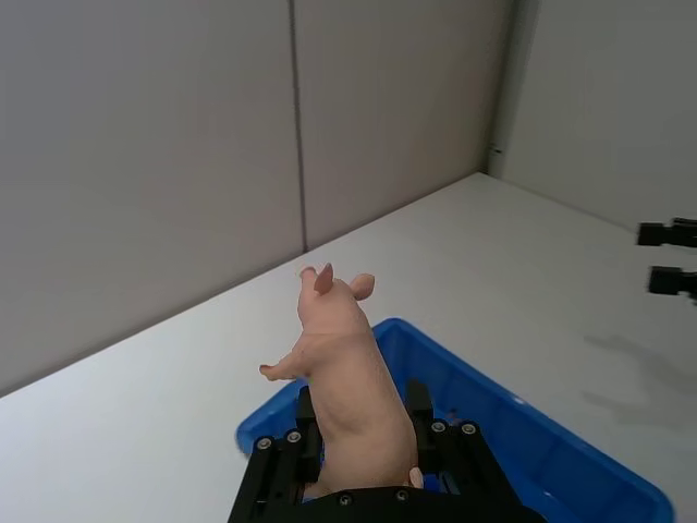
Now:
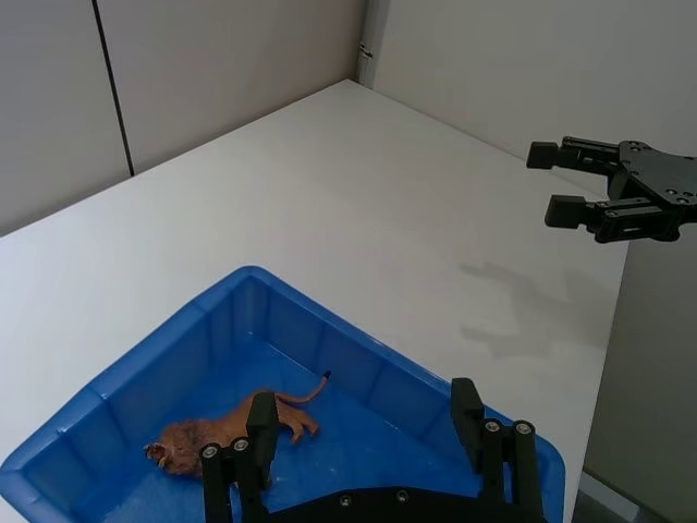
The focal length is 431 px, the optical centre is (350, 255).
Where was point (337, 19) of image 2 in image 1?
[469, 124]
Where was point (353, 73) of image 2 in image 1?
[483, 167]
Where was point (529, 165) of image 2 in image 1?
[640, 242]
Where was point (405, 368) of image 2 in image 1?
[519, 407]
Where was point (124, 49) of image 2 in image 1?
[311, 163]
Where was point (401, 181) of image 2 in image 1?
[527, 259]
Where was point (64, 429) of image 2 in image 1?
[272, 413]
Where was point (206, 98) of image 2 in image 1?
[362, 193]
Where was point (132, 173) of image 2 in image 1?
[305, 250]
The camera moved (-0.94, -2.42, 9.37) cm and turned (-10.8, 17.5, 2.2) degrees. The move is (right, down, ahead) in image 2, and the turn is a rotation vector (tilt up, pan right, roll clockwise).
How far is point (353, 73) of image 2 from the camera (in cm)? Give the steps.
Match in image 1: (483, 167)
Lens distortion: small
Corrected for the turn = (483, 167) rotated by (10.8, -17.5, -2.2) degrees = (346, 81)
Shift in y = 81 − 73 = 8 px, too small to triangulate
Depth by eye ≈ 75.8 cm
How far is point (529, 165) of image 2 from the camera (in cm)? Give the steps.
Match in image 1: (640, 242)
Lens distortion: small
Corrected for the turn = (640, 242) rotated by (10.8, -17.5, -2.2) degrees = (479, 159)
Shift in x = 479 − 529 = -50 px
Pixels from centre = 479 − 350 = 129 px
Depth = (focal length × move right − pixels from centre × move ahead) / shift = (431 × (-0.94) − 129 × 9.37) / (-50) = (-405.14 − 1208.73) / (-50) = -1613.87 / (-50) = 32.3 cm
